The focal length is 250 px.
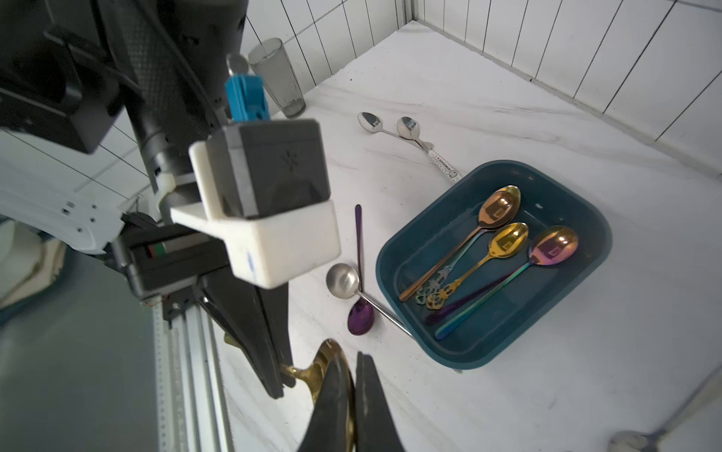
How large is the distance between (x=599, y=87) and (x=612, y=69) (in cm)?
2.9

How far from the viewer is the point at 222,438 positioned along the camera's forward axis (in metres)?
0.352

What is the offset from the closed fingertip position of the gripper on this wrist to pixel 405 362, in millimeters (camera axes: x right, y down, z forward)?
(71, 114, 232)

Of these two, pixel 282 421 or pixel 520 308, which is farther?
pixel 282 421

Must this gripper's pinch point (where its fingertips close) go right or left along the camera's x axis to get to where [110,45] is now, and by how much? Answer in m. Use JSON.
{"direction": "left", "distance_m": 0.122}

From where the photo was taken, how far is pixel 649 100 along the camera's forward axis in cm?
35.5

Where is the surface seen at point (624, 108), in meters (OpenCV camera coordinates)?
(0.417, -0.167, 0.384)

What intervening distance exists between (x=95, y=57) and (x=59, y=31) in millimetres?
15

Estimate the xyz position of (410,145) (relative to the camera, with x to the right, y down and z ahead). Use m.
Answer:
(0.115, -0.144, 0.483)

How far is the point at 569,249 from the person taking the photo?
0.299 m

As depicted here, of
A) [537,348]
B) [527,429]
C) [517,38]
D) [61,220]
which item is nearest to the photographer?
[527,429]

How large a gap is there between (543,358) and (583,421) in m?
0.057

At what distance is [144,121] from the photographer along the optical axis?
144 millimetres

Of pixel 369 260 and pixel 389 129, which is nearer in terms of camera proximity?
pixel 369 260

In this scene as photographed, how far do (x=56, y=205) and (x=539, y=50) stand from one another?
769 mm

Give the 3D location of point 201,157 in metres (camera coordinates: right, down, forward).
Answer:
(-0.050, -0.021, 0.084)

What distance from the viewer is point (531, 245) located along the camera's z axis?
1.085 ft

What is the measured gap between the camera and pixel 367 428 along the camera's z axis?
6.2cm

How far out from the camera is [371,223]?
433mm

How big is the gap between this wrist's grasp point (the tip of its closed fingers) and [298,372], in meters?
0.074

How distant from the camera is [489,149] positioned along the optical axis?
43.0 centimetres

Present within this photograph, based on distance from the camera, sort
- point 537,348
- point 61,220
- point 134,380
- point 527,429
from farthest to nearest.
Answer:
point 134,380 > point 61,220 > point 537,348 > point 527,429

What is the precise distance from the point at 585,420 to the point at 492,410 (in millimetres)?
85

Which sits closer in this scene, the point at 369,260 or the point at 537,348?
the point at 537,348

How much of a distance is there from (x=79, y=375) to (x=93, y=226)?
31.6cm

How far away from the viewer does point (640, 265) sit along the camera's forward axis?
30.1 centimetres

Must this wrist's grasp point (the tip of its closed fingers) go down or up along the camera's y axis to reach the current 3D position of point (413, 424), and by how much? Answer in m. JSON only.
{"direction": "down", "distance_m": 0.167}
